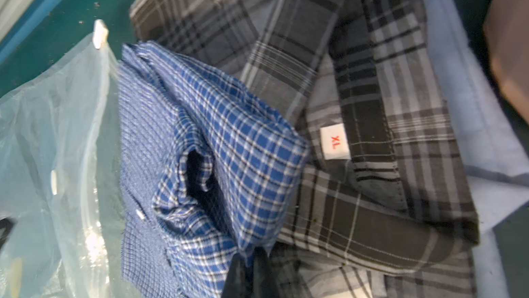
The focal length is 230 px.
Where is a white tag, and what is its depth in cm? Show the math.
Pixel: (336, 150)
Opposite edges: (331, 125), (337, 158)
Apparent span = sqrt((337 - 331)^2 + (158 - 125)^2) = 34 px
Real span: about 2.1 cm
Depth = focal length * real span / apparent span = 230 * 2.1 / 34 = 14.2 cm
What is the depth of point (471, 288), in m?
0.132
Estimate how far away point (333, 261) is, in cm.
15.1
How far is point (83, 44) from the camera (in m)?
0.326
